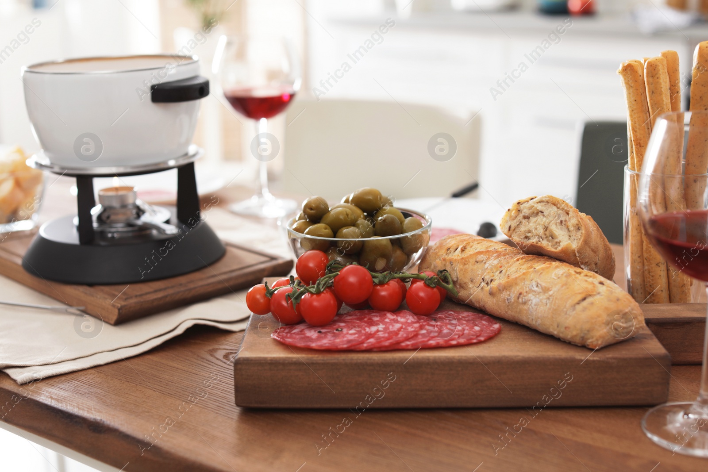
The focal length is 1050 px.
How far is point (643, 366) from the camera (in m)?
0.812
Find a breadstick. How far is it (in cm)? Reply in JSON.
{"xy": [676, 170], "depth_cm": 80.8}
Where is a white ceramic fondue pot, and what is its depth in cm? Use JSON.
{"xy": [114, 108], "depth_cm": 100.6}
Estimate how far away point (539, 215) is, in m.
0.902
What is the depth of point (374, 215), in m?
0.966
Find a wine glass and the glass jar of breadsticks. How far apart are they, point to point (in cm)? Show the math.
Wine glass: at (258, 101), depth ≈ 139.1 cm
Glass jar of breadsticks: at (643, 117), depth ≈ 88.4 cm
Offset in the image plane ≈ 37.7 cm
Depth offset = 139.1 − 88.4 = 50.7 cm
Straight-line distance = √(offset in the image plane² + depth offset²) = √(37.7² + 50.7²) = 63.2 cm
